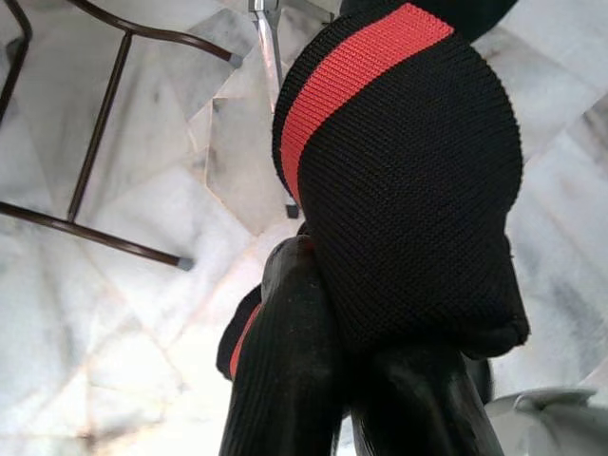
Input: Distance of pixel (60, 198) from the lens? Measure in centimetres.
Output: about 86.1 cm
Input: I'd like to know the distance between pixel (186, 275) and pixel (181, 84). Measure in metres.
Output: about 0.442 m
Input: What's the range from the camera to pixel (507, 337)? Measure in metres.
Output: about 0.062 m
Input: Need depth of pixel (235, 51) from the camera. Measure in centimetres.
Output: about 87.4 cm
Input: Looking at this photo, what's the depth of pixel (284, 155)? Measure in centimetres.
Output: about 7.7 cm
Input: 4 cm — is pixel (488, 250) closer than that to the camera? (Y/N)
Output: N
